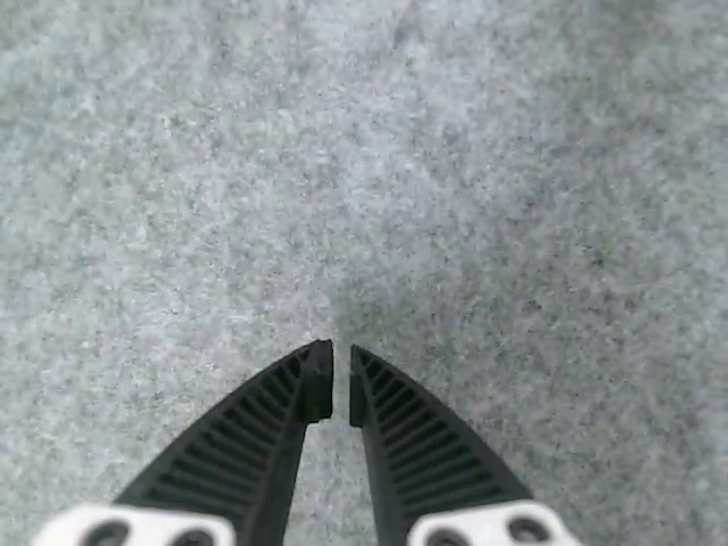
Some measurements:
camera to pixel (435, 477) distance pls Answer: 8.8 centimetres.
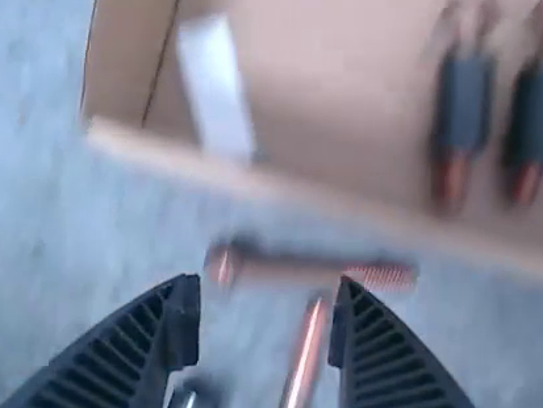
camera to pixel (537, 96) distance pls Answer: 20.2 centimetres.
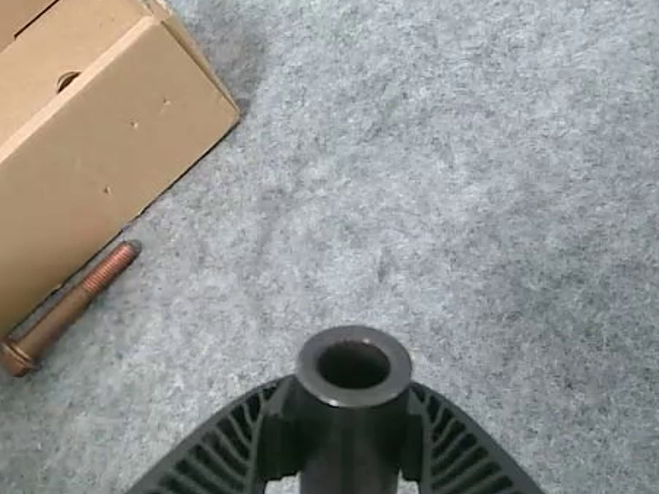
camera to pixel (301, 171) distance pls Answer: 29.8 centimetres.
